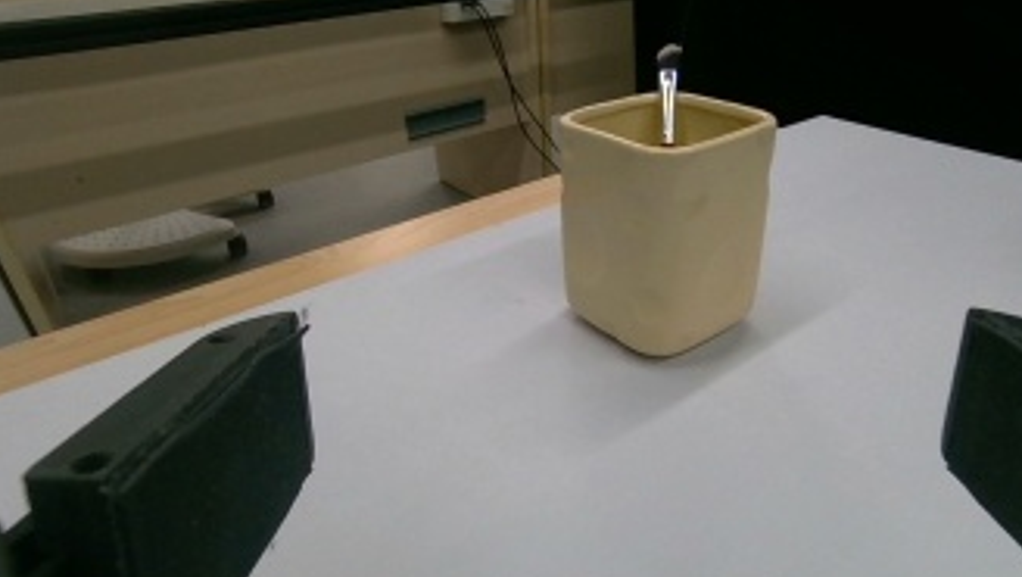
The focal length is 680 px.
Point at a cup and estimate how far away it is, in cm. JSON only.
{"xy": [665, 204], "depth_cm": 28.6}
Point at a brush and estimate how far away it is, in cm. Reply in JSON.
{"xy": [668, 57], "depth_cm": 35.0}
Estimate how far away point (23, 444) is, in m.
0.298
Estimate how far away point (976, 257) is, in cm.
41.5
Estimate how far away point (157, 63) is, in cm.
119.6
